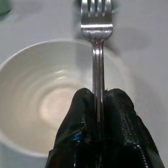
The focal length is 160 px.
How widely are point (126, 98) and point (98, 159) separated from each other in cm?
3.3

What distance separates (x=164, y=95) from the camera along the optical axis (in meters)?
0.23

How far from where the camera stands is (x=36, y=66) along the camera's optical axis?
8.58 inches

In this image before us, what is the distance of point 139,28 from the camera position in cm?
34.4

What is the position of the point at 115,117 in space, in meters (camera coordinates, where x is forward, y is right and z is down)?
(0.069, 0.014, 0.015)

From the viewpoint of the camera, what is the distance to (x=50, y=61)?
0.724ft

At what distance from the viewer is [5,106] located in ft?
0.58

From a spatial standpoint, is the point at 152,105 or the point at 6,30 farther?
the point at 6,30

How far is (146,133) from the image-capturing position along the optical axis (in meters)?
0.06

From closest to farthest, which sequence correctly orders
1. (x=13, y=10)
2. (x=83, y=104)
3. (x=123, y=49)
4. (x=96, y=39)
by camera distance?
(x=83, y=104) < (x=96, y=39) < (x=123, y=49) < (x=13, y=10)

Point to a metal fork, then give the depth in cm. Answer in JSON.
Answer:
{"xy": [97, 33], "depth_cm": 11.9}

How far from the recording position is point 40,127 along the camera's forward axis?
0.619 ft

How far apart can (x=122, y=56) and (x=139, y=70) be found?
0.04 metres

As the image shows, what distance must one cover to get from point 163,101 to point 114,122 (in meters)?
0.18

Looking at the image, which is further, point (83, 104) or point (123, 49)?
point (123, 49)

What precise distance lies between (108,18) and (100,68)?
0.04 meters

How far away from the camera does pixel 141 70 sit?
263 mm

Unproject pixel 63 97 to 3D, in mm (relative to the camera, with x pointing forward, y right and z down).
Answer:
(218, -28, 19)
